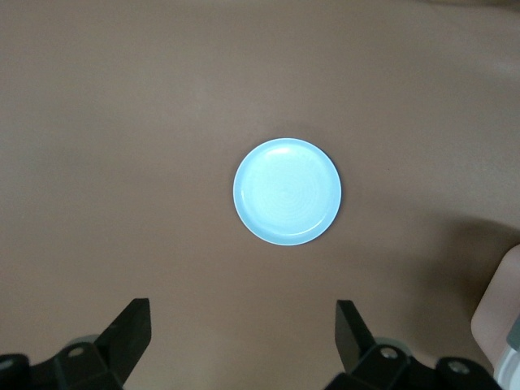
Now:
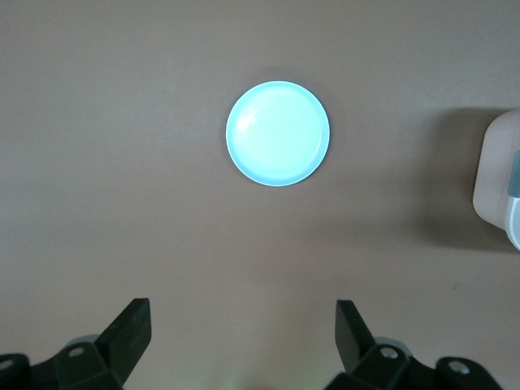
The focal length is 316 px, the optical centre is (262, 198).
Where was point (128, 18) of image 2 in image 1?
[173, 38]
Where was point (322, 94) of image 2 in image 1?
[343, 164]
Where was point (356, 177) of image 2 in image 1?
[355, 256]
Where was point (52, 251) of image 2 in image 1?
[44, 236]
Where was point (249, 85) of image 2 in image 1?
[271, 134]
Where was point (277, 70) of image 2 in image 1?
[304, 127]
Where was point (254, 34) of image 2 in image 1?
[291, 86]
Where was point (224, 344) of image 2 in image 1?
[180, 376]
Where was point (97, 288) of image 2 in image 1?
[75, 283]
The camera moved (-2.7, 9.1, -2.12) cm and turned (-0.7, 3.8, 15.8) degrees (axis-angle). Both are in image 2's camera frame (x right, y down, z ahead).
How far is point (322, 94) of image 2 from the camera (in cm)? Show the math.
Same point in image 1: (343, 164)
Lens distortion: small
Without the rotation = (343, 164) rotated by (0.7, -3.8, -15.8) degrees = (309, 143)
Disparity in y = 143 - 94 = 49 px
Pixels from centre = 143 - 198 = -55 px
Depth = (focal length × move down - pixels from centre × move ahead) / disparity = (316 × 9.1 - (-55) × (-2.12)) / 49 = (2875.6 - 116.6) / 49 = 2759 / 49 = 56.3 cm
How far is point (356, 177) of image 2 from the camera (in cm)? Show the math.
Same point in image 1: (355, 256)
Lens distortion: small
Without the rotation = (355, 256) rotated by (0.7, -3.8, -15.8) degrees = (344, 227)
Disparity in y = 227 - 177 = 50 px
Pixels from centre = 227 - 198 = 29 px
Depth = (focal length × move down - pixels from centre × move ahead) / disparity = (316 × 9.1 - 29 × (-2.12)) / 50 = (2875.6 - (-61.48)) / 50 = 2937.08 / 50 = 58.7 cm
